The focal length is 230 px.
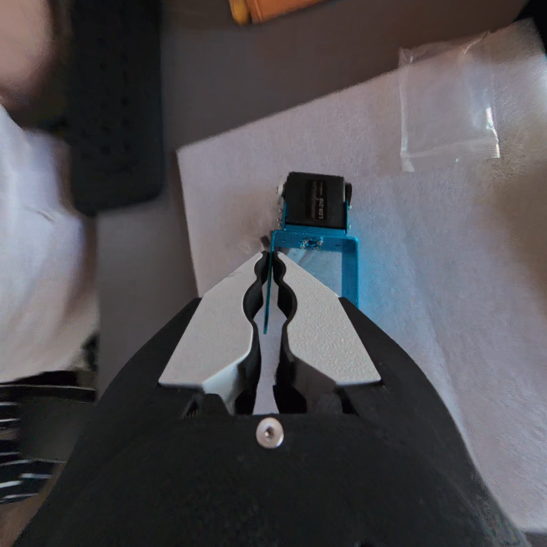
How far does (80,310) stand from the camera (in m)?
0.239

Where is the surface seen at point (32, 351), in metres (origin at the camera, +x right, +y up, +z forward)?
(-0.228, -0.073, 0.217)

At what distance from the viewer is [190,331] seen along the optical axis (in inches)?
3.15

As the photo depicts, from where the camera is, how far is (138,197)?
0.215 m

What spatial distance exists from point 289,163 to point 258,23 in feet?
0.465

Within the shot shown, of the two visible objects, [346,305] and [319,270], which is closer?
[346,305]

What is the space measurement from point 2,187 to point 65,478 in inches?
12.28

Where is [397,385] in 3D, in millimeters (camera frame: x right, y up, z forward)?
(34, -31, 63)

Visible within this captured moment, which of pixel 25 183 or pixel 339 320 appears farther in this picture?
pixel 25 183

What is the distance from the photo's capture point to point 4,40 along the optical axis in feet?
0.662

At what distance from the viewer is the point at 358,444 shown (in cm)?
4.8

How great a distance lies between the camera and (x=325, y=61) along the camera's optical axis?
192 millimetres

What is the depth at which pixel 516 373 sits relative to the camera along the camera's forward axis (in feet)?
0.468

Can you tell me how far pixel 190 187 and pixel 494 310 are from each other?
25.1cm

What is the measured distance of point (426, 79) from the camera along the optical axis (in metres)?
0.170

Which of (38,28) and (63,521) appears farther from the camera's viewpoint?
(38,28)

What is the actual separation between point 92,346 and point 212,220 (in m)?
0.190

